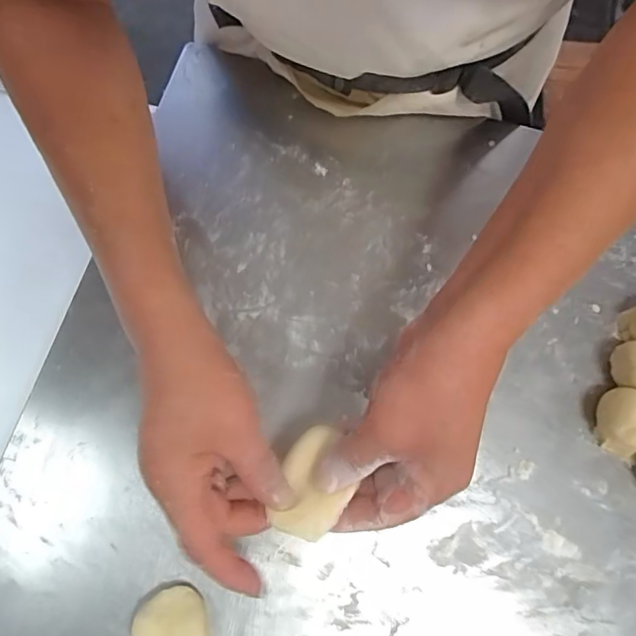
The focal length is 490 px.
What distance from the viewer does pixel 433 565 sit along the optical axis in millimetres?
339

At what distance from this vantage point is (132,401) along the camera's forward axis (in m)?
0.35

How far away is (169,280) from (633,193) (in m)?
0.25

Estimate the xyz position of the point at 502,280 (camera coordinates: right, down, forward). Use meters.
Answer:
(0.092, -0.019, 0.256)

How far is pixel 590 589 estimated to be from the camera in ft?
1.11

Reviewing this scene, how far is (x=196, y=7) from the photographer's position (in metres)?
0.46

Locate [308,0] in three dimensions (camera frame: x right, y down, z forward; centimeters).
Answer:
(-0.6, -17.4, 27.0)

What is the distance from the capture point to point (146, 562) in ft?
1.05

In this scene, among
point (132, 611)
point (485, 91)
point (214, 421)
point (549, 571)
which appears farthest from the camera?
point (485, 91)

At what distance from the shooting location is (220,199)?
0.41 meters

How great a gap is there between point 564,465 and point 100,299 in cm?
36.8

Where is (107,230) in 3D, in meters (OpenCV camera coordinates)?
(-0.129, -0.053, 0.289)

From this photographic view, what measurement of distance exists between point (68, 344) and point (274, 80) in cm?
29.1

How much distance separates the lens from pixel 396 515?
0.29m

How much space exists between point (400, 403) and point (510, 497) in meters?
0.15

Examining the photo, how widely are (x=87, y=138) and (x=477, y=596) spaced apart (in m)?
0.39

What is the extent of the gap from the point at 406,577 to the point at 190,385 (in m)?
0.20

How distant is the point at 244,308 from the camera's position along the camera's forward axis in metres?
0.38

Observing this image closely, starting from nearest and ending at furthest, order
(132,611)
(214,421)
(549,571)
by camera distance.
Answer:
(214,421)
(132,611)
(549,571)

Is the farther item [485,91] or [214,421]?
[485,91]

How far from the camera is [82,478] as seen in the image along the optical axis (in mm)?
332

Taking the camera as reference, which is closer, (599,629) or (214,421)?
(214,421)

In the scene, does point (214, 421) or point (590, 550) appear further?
point (590, 550)
